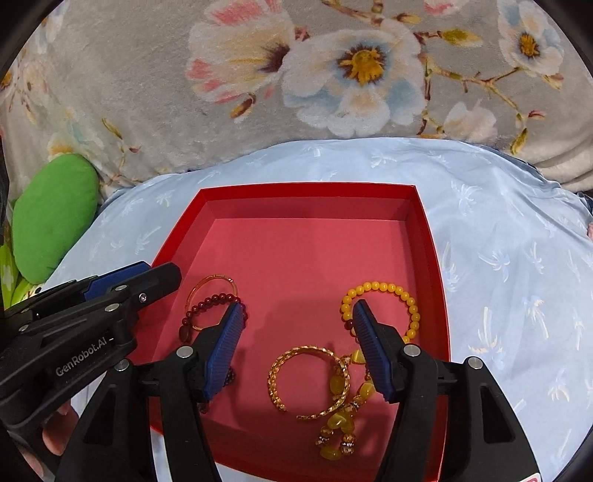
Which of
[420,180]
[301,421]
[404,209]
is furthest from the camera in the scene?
[420,180]

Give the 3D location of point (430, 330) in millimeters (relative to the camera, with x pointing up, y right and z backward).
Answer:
(-56, 93, -134)

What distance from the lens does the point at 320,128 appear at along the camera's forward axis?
13.62 inches

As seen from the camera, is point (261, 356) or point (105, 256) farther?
point (105, 256)

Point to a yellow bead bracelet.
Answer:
[386, 289]

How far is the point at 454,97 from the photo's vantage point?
241 millimetres

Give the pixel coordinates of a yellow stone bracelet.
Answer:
(341, 426)

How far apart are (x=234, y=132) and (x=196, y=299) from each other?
293 millimetres

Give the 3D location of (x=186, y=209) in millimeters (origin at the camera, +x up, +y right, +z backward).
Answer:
(44, -122, -229)

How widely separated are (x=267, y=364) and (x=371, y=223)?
17.3 centimetres

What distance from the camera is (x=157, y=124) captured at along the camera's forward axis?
1.050ft

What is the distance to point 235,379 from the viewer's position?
0.155m

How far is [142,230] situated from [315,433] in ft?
1.099

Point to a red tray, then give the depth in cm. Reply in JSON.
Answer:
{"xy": [308, 191], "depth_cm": 22.8}

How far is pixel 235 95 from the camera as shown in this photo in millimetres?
291

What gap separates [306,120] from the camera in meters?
0.335

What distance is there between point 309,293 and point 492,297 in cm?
18.1

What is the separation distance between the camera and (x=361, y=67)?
0.240m

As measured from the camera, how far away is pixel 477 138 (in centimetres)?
28.6

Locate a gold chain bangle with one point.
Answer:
(308, 382)

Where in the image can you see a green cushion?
(52, 215)

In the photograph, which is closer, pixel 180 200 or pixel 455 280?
pixel 455 280
